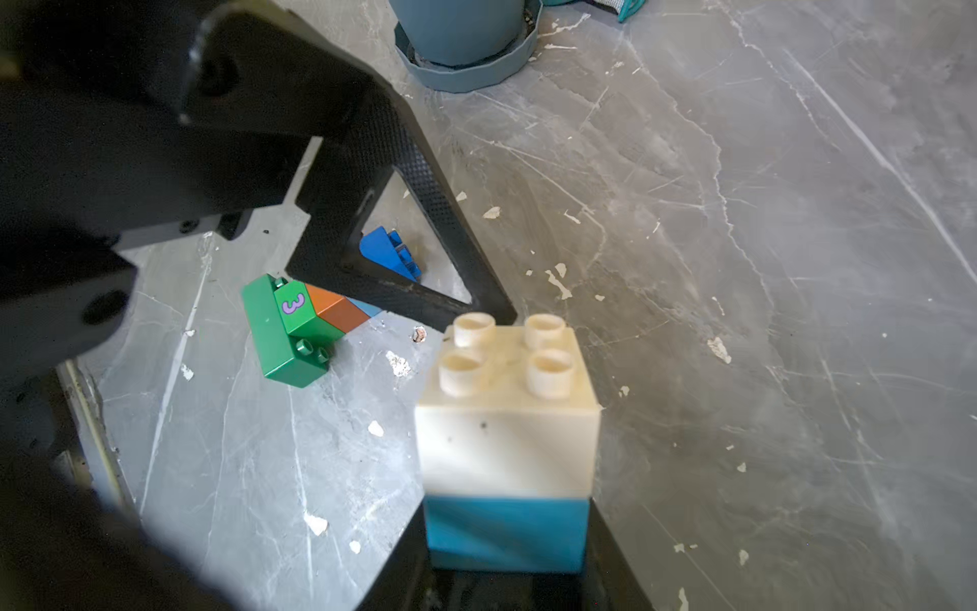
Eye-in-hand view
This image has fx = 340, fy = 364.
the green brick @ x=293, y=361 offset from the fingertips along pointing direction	9.8 centimetres
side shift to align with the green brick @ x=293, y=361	11.9 centimetres to the left
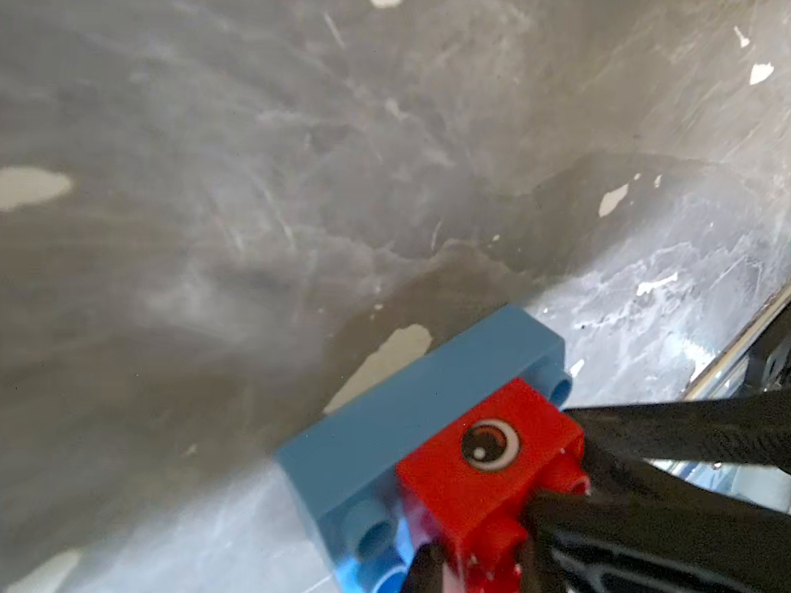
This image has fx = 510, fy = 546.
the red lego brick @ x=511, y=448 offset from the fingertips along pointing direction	1.4 centimetres
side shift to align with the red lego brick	0.8 centimetres to the right
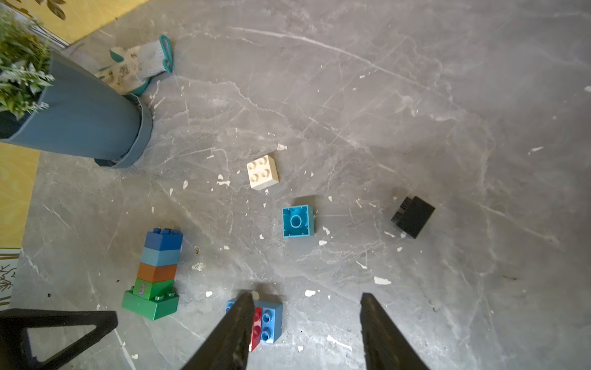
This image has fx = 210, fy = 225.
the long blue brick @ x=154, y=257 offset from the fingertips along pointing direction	14.1 centimetres
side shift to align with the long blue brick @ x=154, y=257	19.6 centimetres to the left
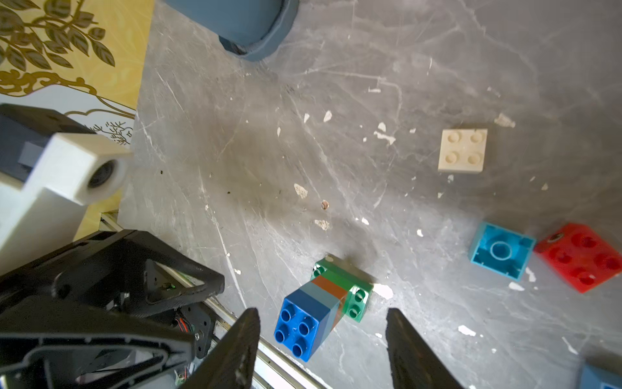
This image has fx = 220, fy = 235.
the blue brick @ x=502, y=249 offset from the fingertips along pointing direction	7.3 centimetres
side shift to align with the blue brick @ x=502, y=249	14.1 centimetres to the right
